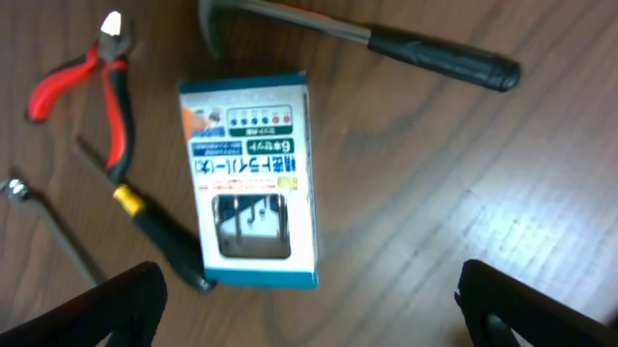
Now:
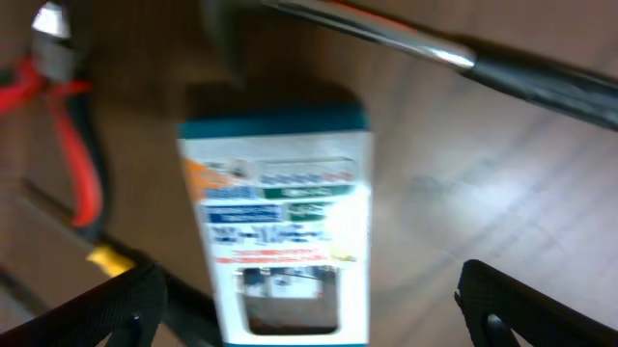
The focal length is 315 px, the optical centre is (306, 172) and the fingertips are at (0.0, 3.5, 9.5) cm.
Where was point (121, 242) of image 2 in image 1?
[136, 186]
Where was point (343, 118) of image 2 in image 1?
[286, 79]
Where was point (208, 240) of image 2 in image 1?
[193, 172]
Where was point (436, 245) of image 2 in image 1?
[373, 192]
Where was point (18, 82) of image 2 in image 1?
[86, 62]
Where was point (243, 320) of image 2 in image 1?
[216, 243]
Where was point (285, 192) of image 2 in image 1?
[245, 131]
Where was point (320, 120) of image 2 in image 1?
[270, 80]
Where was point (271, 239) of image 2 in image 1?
[236, 169]
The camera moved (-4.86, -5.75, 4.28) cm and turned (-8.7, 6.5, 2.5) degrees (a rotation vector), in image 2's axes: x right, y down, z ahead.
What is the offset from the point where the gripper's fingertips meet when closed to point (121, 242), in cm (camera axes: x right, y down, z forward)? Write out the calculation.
Same point in image 1: (136, 186)
Lens distortion: small
With the camera's turn undone = (136, 186) rotated by (8.7, -6.5, -2.5) degrees = (86, 146)
Parallax in y = 146 - 242 = -96 px
Pixels from centre = 146 - 172 = -26 px
Depth = (focal length * move down - pixels from centre * move ahead) / parallax = (315 * (-5.75) - (-26) * 4.28) / (-96) = (-1811.25 - (-111.28)) / (-96) = -1699.97 / (-96) = 17.7 cm
Right of the camera = (x - centre x) * depth / focal length = (121 - 306) * 17.7 / 315 = -10.4 cm
Down from the camera = (y - centre y) * depth / focal length = (242 - 172) * 17.7 / 315 = 3.9 cm
Offset = (right, down, depth) - fingertips = (-10.4, 3.9, 17.7) - (0.0, 3.5, 9.5) = (-10.4, 0.4, 8.2) cm
Would the fingertips close on that exact spot? no
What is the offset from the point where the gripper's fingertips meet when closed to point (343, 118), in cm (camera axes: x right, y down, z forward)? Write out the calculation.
Same point in image 1: (286, 79)
Lens distortion: small
With the camera's turn undone = (286, 79) rotated by (8.7, -6.5, -2.5) degrees = (242, 24)
Parallax in x = 242 - 343 = -101 px
Pixels from centre = 242 - 306 = -64 px
Depth = (focal length * move right - pixels from centre * move ahead) / parallax = (315 * (-4.86) - (-64) * 4.28) / (-101) = (-1530.9 - (-273.92)) / (-101) = -1256.98 / (-101) = 12.4 cm
Right of the camera = (x - centre x) * depth / focal length = (343 - 306) * 12.4 / 315 = 1.5 cm
Down from the camera = (y - centre y) * depth / focal length = (118 - 172) * 12.4 / 315 = -2.1 cm
Offset = (right, down, depth) - fingertips = (1.5, -2.1, 12.4) - (0.0, 3.5, 9.5) = (1.5, -5.6, 2.9) cm
Would the fingertips close on that exact spot? no
